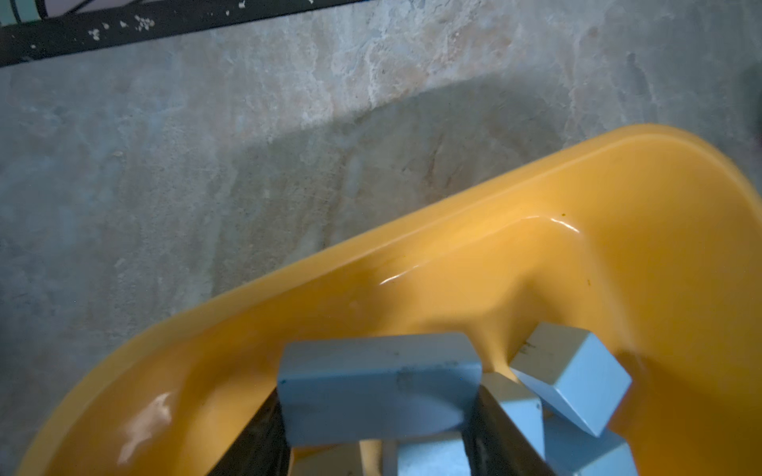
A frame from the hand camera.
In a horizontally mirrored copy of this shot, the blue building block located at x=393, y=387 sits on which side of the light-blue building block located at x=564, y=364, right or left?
right
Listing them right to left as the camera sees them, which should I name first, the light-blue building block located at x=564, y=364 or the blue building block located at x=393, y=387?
the light-blue building block
